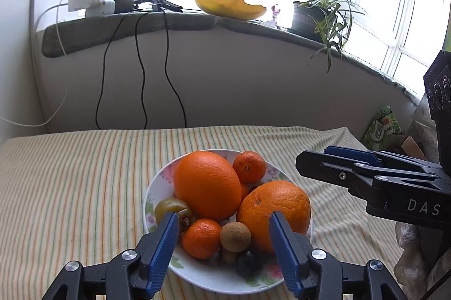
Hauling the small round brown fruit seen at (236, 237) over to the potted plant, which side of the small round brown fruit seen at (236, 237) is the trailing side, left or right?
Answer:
left
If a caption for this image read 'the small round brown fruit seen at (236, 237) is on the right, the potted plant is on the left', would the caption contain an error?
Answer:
yes
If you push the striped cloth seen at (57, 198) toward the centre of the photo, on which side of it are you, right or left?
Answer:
left
